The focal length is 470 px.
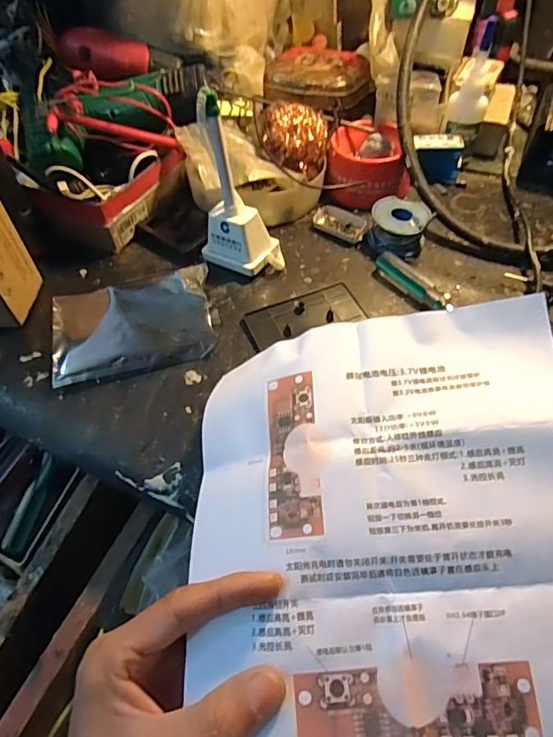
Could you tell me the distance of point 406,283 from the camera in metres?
0.40

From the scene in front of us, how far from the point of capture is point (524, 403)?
0.24 metres

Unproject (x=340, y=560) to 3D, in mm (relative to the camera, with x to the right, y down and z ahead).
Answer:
(31, 93, 226)

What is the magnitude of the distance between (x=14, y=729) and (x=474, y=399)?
0.34m

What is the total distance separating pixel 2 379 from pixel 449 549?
333 mm

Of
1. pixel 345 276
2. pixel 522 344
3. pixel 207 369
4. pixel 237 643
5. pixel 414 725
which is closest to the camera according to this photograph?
pixel 414 725

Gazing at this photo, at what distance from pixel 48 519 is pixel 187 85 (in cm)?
39.7

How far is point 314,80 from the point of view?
0.50 meters

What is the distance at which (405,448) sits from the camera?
9.53 inches

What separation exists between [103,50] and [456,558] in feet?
1.70

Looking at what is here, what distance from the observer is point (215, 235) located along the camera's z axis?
40.7 cm

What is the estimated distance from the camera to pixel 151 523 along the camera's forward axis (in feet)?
1.20

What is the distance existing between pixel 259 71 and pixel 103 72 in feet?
0.53

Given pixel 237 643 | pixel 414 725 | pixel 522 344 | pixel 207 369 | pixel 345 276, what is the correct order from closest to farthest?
pixel 414 725 → pixel 237 643 → pixel 522 344 → pixel 207 369 → pixel 345 276

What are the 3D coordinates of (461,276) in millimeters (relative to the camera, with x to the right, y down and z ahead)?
(163, -80, 411)

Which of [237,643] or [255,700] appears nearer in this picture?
[255,700]

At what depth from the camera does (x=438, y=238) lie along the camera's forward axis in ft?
1.45

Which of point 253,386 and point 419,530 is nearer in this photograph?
point 419,530

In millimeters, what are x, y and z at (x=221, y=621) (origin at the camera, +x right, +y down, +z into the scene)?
(-27, 126, 232)

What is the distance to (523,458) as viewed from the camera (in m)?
0.23

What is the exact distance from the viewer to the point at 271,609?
22.5 cm

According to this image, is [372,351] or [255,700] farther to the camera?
[372,351]

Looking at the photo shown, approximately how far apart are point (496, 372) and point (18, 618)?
379 millimetres
